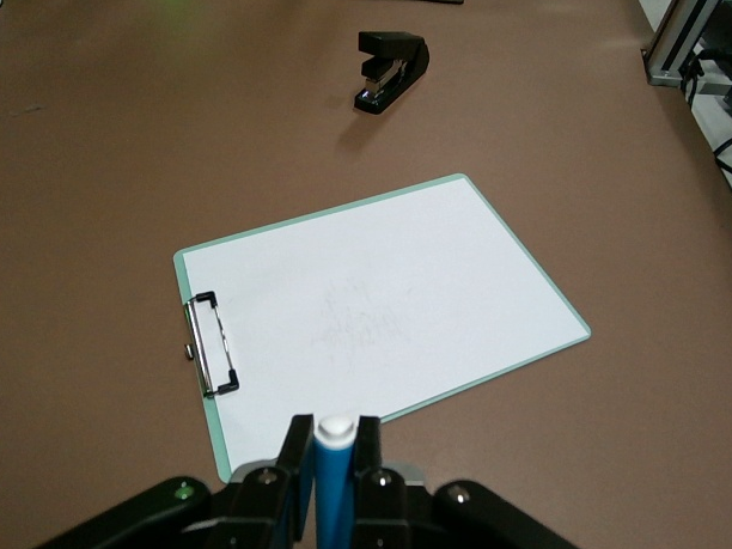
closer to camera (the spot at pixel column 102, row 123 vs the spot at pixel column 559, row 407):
the spot at pixel column 559, row 407
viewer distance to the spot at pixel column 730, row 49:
64.4 centimeters
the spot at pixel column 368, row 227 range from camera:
45.3 centimeters
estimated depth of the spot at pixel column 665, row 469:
31.5 centimeters
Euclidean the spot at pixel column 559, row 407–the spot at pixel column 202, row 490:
29.9 centimeters
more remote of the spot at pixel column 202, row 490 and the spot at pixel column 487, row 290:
the spot at pixel column 487, row 290
